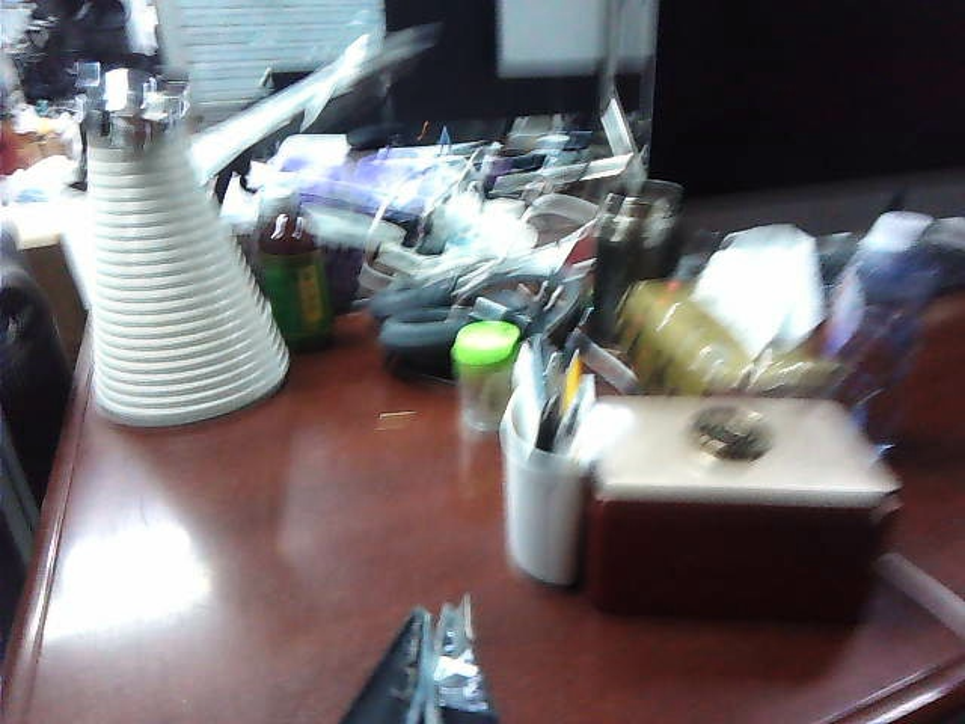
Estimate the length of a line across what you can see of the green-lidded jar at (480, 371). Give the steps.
Physical size ≈ 8.9 cm
Edge pixels: (471, 427), (489, 321)
Size in the image = √((489 − 471)² + (427 − 321)²) = 108 px
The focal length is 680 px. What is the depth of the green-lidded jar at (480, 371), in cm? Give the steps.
Distance from the camera = focal length × physical size / size in the image = 680 × 8.9 / 108 = 56.0 cm
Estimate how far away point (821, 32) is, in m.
0.68
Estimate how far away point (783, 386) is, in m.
0.47
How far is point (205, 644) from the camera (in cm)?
38.5
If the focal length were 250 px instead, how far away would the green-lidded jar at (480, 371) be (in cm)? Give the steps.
Distance from the camera = focal length × physical size / size in the image = 250 × 8.9 / 108 = 20.6 cm
